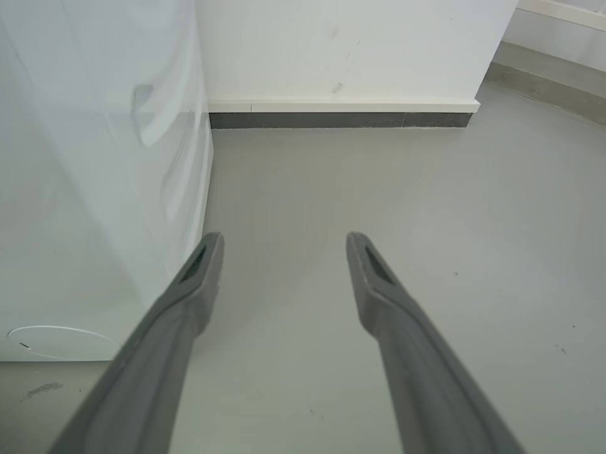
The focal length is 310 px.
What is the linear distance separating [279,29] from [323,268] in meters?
0.51

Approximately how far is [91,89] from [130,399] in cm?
19.6

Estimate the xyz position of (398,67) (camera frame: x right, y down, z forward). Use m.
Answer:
(0.220, -0.371, 0.734)

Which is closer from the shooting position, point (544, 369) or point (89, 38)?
point (89, 38)

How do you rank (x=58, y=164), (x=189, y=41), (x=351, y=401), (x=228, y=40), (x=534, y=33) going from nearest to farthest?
(x=58, y=164) → (x=351, y=401) → (x=189, y=41) → (x=228, y=40) → (x=534, y=33)

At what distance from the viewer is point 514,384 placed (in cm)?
43.8

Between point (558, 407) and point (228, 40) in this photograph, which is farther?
point (228, 40)

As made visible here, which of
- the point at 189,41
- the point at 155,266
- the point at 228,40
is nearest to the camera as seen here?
the point at 155,266

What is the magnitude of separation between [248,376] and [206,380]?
0.184 feet

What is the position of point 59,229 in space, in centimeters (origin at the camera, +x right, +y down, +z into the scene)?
(-16.9, 0.2, 20.2)

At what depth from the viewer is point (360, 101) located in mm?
785

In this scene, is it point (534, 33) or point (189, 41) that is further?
point (534, 33)

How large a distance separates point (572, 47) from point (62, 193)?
1.62m

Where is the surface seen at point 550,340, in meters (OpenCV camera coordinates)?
(0.373, 0.171, 0.489)

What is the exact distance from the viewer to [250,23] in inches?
25.03

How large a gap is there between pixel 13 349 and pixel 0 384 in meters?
0.08

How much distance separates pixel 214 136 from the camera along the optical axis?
0.78m

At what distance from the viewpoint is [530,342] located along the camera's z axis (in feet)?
1.59

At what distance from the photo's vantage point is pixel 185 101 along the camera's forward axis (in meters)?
0.45

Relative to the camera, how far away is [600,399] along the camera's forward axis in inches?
16.87

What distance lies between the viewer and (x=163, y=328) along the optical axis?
0.242 feet

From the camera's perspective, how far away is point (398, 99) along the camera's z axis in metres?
0.79

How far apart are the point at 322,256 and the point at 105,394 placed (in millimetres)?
516
